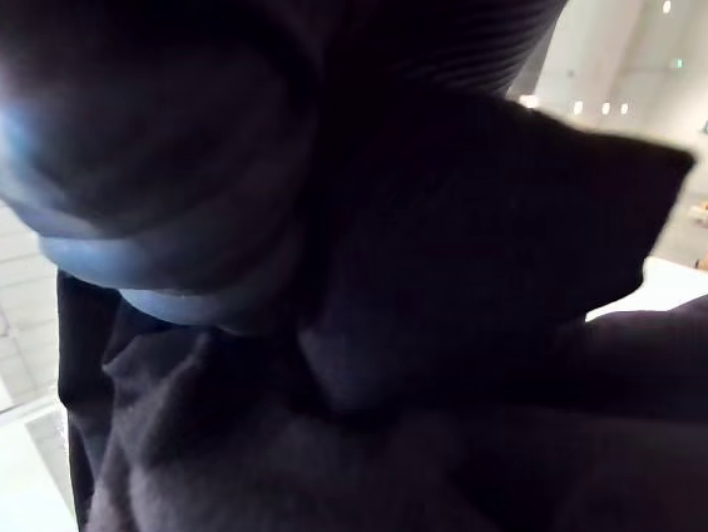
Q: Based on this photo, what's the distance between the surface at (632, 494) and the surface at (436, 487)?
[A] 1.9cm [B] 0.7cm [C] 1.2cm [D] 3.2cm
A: [D] 3.2cm
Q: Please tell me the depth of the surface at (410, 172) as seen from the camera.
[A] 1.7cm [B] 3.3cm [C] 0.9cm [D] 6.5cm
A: [D] 6.5cm
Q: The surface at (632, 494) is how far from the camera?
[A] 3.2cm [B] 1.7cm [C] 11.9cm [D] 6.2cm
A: [D] 6.2cm
